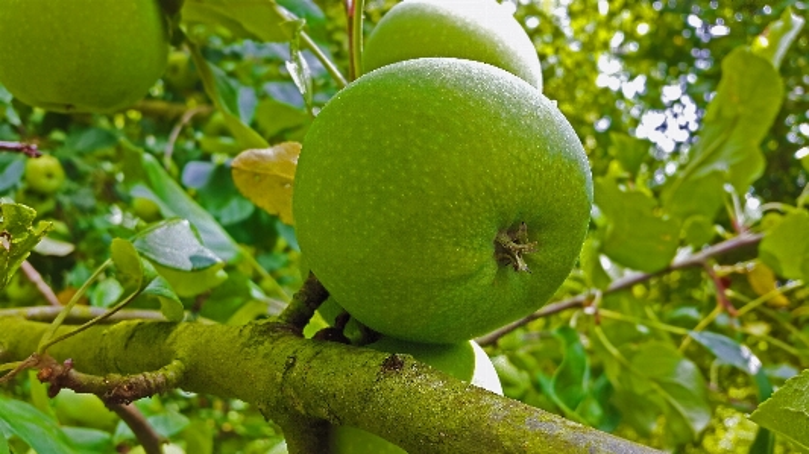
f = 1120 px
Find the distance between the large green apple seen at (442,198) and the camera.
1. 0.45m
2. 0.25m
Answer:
2
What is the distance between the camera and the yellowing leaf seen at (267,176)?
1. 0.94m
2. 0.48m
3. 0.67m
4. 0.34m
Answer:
4
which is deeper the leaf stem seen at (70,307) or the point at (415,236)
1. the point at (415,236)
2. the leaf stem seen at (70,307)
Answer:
2
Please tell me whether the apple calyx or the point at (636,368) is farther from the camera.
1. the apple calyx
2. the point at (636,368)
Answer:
2
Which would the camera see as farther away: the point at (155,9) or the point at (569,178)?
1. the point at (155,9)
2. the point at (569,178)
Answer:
1
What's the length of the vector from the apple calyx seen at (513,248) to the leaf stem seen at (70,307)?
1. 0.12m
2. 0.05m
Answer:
1
